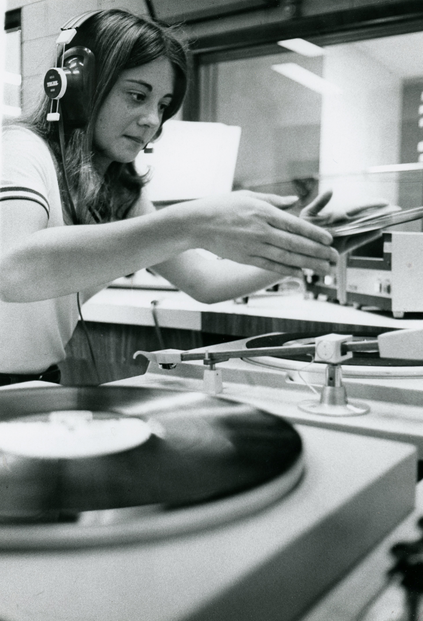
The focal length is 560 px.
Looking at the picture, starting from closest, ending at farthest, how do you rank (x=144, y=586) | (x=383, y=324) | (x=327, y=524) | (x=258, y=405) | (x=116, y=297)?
(x=144, y=586) → (x=327, y=524) → (x=258, y=405) → (x=116, y=297) → (x=383, y=324)

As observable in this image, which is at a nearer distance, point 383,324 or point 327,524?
point 327,524

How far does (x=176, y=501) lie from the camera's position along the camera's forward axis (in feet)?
1.14

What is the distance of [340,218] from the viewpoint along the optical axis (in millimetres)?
866

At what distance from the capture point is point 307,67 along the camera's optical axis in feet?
2.49

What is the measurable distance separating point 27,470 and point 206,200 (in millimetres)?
416

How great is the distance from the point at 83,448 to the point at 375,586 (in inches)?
9.6

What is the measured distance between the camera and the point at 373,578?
0.42 m

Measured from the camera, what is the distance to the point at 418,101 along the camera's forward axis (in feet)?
2.44

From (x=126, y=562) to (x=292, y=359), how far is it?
0.53 metres

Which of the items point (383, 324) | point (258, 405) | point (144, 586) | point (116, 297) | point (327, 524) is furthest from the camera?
point (383, 324)

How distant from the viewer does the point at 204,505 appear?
1.16ft

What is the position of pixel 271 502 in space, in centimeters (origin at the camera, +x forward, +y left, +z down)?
(39, -4, 13)

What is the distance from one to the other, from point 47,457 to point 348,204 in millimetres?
620

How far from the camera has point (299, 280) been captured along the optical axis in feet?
4.87

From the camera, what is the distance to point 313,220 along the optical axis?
0.84m

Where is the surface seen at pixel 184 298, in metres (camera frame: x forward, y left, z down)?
(1.03, 0.05, -0.02)

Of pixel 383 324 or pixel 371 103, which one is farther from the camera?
pixel 383 324

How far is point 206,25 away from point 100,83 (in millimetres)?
156

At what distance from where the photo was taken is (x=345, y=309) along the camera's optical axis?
1.52 meters

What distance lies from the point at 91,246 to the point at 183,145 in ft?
0.82

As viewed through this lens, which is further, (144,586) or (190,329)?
(190,329)

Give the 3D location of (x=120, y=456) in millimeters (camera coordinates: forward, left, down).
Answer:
(425, 69, 111)
